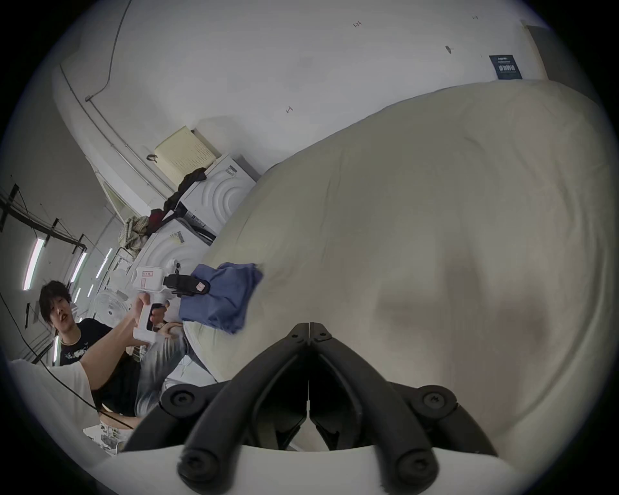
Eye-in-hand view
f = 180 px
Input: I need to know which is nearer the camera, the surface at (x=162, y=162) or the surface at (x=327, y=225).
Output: the surface at (x=327, y=225)
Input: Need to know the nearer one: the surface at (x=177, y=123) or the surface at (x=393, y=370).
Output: the surface at (x=393, y=370)
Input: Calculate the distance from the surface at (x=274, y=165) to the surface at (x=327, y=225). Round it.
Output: about 113 cm
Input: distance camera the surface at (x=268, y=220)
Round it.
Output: about 58 cm
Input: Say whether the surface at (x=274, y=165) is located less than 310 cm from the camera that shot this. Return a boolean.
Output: true
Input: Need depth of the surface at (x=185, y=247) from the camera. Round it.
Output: about 97 cm
